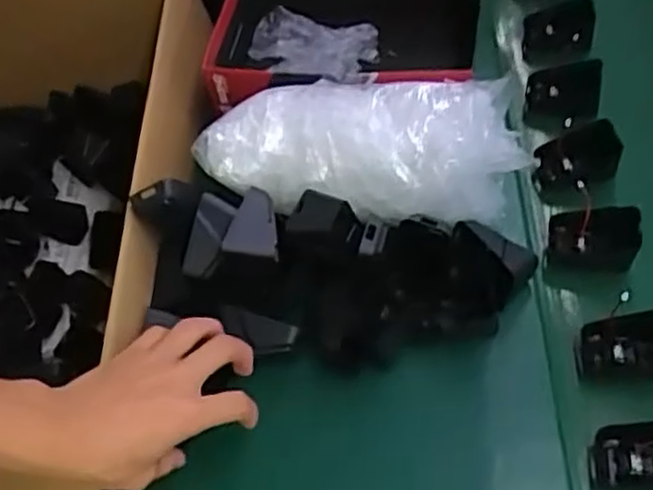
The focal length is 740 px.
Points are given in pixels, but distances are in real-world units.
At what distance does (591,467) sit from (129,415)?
31.2 cm

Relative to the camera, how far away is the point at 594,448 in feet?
1.690

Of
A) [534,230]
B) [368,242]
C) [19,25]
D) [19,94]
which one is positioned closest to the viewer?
[368,242]

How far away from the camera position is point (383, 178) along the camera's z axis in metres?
0.568

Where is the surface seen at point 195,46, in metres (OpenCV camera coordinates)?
(-0.149, -0.226, 0.846)

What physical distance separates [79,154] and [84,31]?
0.508 ft

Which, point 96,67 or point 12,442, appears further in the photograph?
point 96,67

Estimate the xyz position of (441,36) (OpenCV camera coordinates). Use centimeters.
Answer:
(11.5, -20.8, 74.3)

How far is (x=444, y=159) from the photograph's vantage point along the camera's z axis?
0.559 meters

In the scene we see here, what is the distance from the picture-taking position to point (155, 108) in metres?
0.925

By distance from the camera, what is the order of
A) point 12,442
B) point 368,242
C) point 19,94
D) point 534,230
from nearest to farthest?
point 12,442, point 368,242, point 534,230, point 19,94

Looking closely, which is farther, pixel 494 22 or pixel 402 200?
pixel 494 22

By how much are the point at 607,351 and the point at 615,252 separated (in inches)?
3.42

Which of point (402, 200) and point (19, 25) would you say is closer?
point (402, 200)

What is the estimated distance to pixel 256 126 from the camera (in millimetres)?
577

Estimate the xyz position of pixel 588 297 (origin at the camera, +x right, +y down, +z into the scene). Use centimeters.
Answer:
(21.3, 4.3, 60.5)

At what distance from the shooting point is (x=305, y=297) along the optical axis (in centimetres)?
56.8

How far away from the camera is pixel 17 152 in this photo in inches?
35.82

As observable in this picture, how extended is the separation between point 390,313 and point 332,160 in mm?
127

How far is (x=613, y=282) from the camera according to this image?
597mm

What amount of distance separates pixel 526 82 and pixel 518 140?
0.571ft

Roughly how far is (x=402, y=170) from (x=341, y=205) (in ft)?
0.186

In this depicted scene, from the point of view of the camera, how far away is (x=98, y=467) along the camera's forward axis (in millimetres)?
428
